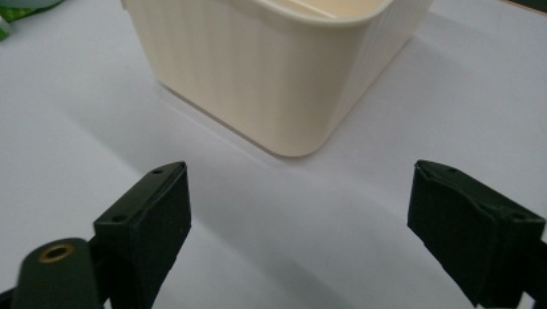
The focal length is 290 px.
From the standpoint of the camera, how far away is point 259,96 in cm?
13.2

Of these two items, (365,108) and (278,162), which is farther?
(365,108)

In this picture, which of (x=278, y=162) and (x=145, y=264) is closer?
(x=145, y=264)

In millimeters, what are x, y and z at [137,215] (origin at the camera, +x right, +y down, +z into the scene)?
(-30, 14, 64)

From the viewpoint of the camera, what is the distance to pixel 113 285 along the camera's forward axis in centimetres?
6.4

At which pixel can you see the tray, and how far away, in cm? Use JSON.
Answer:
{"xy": [259, 70], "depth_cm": 12.1}

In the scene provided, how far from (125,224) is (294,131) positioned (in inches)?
3.76

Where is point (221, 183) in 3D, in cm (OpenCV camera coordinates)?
(-2.9, 1.6, 15.9)

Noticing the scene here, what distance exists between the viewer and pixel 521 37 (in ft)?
0.958

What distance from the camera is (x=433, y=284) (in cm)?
13.7

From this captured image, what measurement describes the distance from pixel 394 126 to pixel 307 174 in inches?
3.03

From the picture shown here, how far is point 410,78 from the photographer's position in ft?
0.757

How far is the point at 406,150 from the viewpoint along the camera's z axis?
0.186m

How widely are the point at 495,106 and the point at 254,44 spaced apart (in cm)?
21.1

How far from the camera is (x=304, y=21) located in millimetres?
93

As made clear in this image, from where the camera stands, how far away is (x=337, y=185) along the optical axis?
0.545 feet

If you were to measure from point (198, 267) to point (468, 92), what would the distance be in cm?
23.6

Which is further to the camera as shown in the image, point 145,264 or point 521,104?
point 521,104
